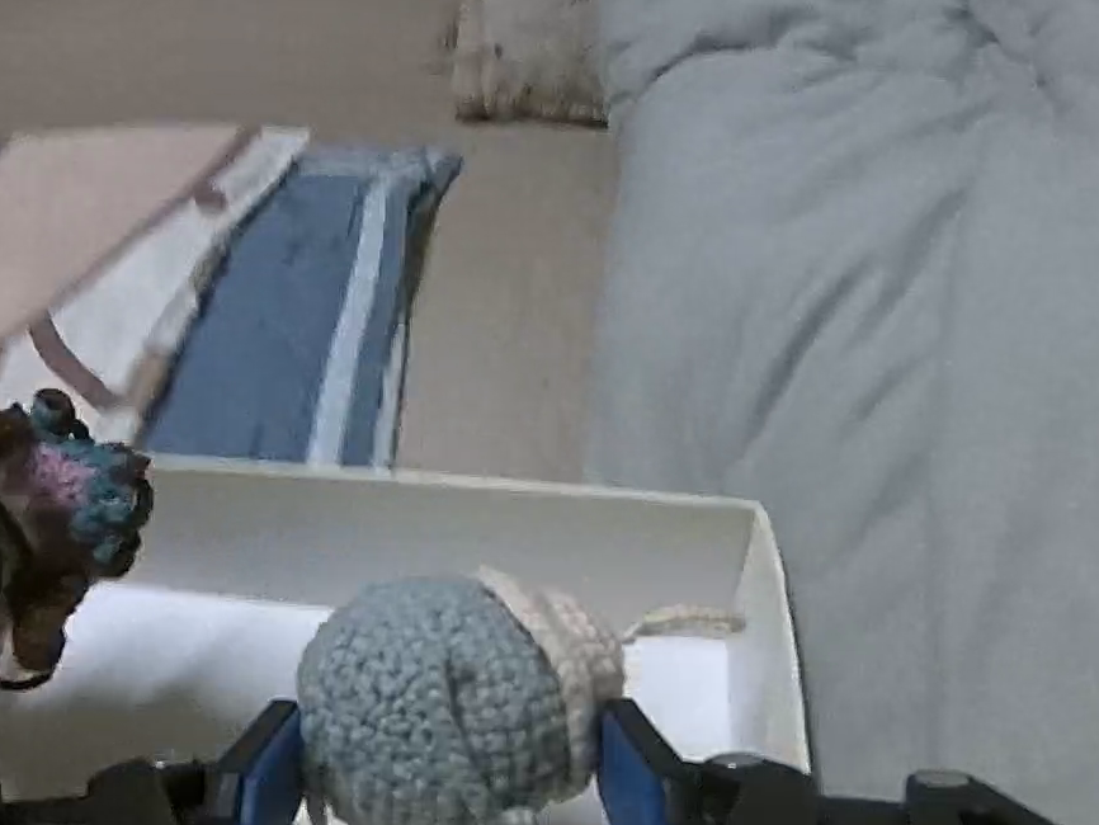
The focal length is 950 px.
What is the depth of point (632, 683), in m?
0.248
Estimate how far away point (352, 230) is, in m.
0.441
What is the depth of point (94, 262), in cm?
41.7
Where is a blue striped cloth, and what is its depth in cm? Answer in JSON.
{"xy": [287, 366], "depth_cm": 37.0}
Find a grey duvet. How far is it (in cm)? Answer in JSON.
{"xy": [1006, 262], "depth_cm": 21.6}
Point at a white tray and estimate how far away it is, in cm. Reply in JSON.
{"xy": [182, 651], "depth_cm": 26.0}
